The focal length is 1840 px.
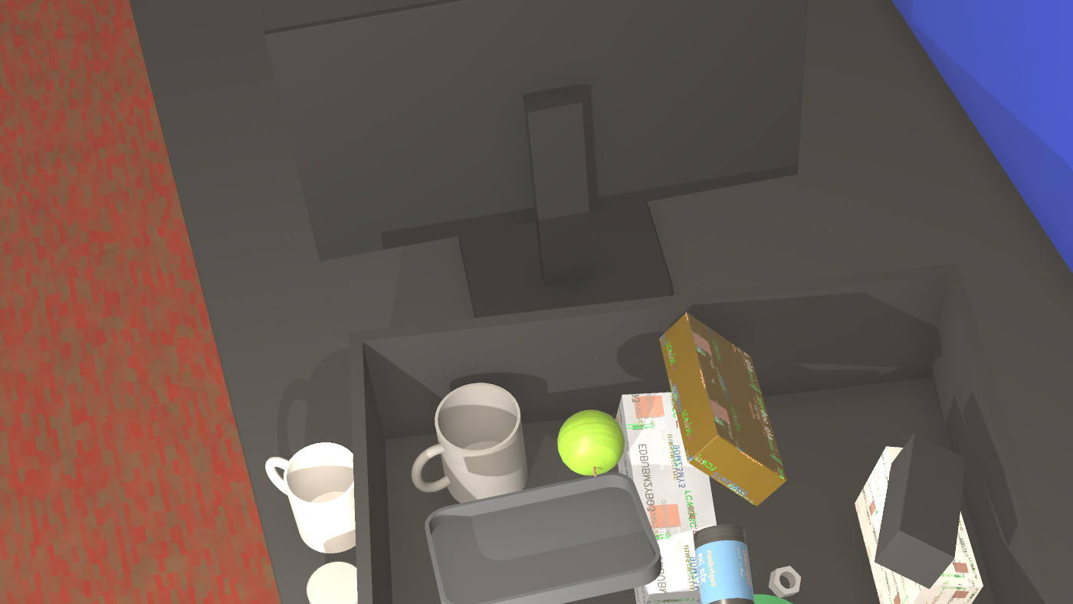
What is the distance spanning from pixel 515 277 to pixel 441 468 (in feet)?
0.845

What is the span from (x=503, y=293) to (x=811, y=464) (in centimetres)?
39.5

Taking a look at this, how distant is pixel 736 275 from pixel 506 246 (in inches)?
10.24

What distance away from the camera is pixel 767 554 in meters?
1.805

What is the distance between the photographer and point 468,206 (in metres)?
1.949

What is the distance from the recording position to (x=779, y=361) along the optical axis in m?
1.881

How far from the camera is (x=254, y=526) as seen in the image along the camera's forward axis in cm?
278.3

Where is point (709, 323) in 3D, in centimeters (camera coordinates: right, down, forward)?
(17.1, 2.1, 182.2)

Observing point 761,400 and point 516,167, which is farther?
point 516,167

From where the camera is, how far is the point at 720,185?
199.6 centimetres

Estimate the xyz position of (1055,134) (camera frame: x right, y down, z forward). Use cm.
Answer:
(55.0, -17.7, 195.2)

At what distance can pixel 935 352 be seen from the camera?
6.199ft

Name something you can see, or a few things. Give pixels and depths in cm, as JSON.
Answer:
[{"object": "tray", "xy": [544, 543], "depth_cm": 166.9}, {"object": "nut", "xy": [791, 578], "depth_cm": 175.1}]

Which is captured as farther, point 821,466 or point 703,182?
point 703,182

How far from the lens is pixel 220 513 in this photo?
110.32 inches

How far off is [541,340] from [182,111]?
0.679 meters

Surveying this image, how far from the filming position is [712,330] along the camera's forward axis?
1.801 m
